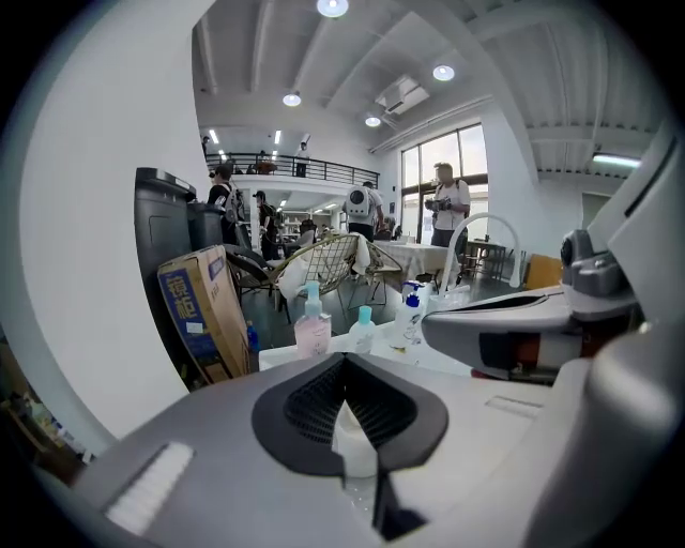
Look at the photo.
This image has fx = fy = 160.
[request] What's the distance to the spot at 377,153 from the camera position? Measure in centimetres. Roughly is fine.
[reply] It's 617 cm away.
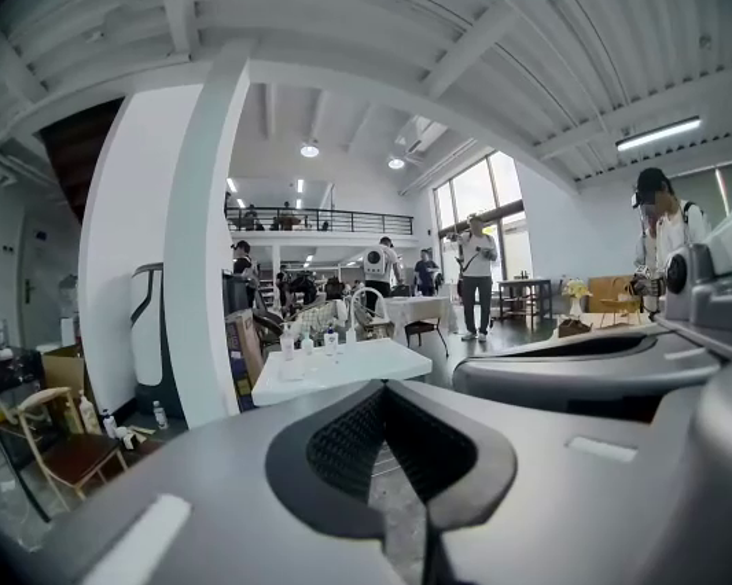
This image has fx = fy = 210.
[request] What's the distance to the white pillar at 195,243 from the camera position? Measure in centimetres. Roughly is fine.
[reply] It's 83 cm away.
